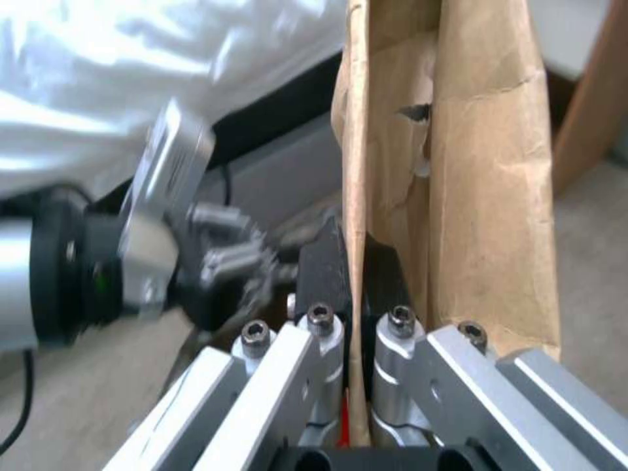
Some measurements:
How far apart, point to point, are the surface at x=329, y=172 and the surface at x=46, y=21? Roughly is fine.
It comes to 63 centimetres.

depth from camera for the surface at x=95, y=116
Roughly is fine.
That's 59 centimetres.

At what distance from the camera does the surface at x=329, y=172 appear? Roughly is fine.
The surface at x=329, y=172 sits about 91 centimetres away.

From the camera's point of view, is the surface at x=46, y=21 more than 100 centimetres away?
no

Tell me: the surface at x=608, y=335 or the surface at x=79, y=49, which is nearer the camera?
The surface at x=79, y=49, it seems.

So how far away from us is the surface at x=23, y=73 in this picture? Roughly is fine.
The surface at x=23, y=73 sits about 54 centimetres away.

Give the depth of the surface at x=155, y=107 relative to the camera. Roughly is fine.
It's 61 centimetres away.

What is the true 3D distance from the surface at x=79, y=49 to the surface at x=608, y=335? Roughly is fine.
Approximately 108 centimetres.

